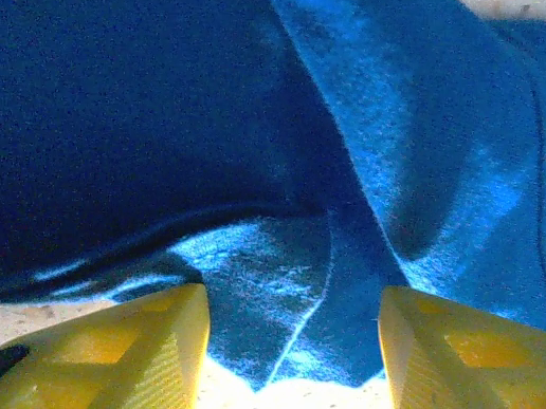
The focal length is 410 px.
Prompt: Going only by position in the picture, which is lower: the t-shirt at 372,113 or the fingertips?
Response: The fingertips are lower in the picture.

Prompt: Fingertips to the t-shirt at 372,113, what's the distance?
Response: About 4.6 cm straight-line.

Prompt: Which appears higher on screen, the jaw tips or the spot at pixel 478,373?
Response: The jaw tips are higher in the photo.

